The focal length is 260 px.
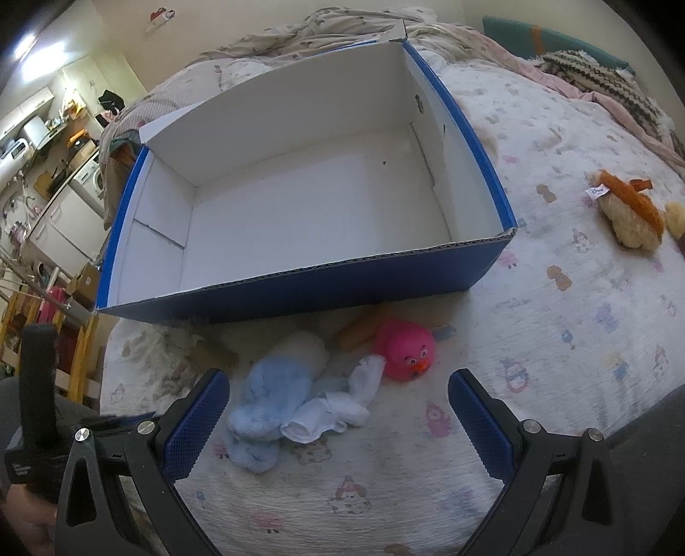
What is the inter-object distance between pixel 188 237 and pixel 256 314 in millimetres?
193

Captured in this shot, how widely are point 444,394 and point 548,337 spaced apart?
9.9cm

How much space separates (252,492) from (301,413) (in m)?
0.10

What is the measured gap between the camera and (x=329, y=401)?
0.543ft

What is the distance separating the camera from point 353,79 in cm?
20.3

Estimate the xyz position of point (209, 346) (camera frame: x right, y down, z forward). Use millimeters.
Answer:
(-128, 49, 233)

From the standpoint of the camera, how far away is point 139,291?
22.8 centimetres

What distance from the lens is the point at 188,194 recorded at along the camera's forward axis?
1.047 feet

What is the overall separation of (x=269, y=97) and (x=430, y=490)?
14.95 inches

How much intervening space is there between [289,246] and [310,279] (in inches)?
5.44

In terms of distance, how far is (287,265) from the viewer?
255mm

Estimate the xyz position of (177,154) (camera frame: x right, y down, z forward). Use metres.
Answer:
(-0.216, -0.189, 0.263)

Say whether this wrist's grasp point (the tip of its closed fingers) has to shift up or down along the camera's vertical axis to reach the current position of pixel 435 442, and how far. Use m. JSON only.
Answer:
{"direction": "down", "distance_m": 0.063}

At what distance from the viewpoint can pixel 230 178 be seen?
319 mm

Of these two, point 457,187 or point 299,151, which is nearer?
point 457,187

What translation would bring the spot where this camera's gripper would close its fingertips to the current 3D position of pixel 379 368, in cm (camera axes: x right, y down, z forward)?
(2.5, 1.2, 4.3)

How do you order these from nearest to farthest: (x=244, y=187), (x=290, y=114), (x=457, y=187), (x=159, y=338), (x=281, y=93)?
(x=457, y=187) < (x=281, y=93) < (x=290, y=114) < (x=159, y=338) < (x=244, y=187)

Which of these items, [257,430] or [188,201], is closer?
[257,430]

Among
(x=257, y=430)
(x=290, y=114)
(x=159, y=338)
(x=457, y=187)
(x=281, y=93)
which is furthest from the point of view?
(x=159, y=338)

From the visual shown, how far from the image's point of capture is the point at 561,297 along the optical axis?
0.17 m

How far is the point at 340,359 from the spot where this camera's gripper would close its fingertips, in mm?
78

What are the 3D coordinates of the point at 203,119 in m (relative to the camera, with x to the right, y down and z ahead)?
(-0.159, -0.205, 0.224)

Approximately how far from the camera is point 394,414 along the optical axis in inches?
6.75

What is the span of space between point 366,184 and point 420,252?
0.577 feet

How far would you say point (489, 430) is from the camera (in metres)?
0.07

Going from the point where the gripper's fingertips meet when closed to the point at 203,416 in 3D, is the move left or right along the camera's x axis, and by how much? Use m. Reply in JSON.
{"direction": "left", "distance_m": 0.052}

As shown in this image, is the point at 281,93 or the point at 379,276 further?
the point at 281,93
